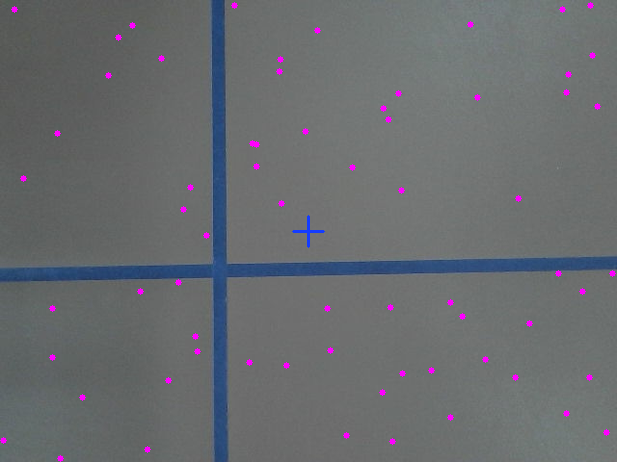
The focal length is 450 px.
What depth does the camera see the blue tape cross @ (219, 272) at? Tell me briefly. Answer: It's 0.333 m away.
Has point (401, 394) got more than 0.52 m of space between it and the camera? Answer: No.
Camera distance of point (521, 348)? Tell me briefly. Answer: 0.342 m.
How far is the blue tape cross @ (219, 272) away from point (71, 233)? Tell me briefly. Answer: Best guess: 0.112 m.
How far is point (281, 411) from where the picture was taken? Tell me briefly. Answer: Depth: 0.330 m.
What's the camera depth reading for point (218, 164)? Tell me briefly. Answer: Around 0.337 m.
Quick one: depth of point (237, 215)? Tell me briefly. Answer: Its depth is about 0.336 m.
